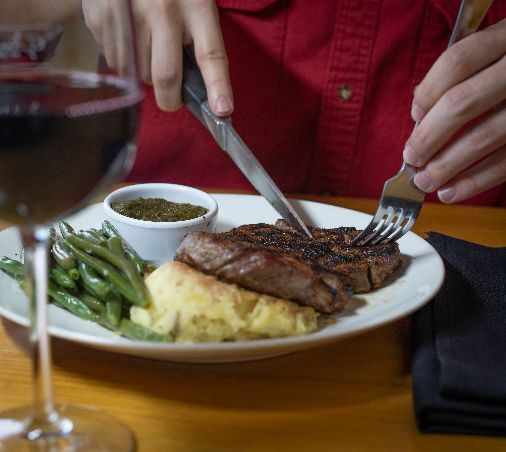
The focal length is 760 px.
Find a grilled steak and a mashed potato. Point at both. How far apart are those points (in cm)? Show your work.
Grilled steak: pixel (292, 263), depth ≈ 44.4 cm
Mashed potato: pixel (216, 309), depth ≈ 40.7 cm
Gap across the image ≈ 4.9 cm
Depth gap = 44.4 - 40.7 = 3.7 cm
Distance = √(gap across the image² + depth gap²) = √(4.9² + 3.7²) = 6.1 cm
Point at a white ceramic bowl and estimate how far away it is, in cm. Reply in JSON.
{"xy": [159, 232], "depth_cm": 52.8}
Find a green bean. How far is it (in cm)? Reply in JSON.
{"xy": [116, 264], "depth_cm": 45.6}
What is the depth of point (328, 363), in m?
0.425
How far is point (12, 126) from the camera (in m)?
0.310
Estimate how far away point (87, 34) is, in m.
0.327
